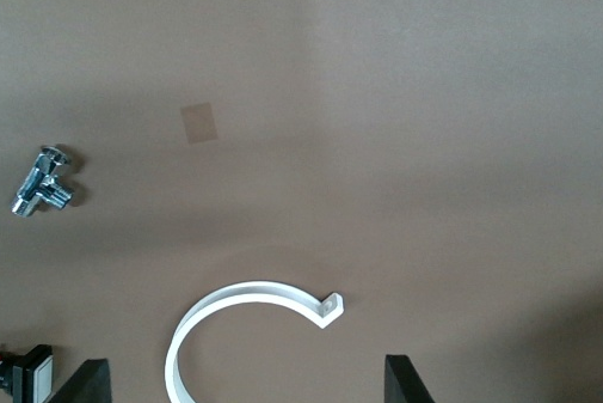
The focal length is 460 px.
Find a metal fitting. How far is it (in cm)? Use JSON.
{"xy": [41, 185], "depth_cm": 35.6}
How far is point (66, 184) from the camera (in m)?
0.37
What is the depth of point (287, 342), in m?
0.42
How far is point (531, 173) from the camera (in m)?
0.39
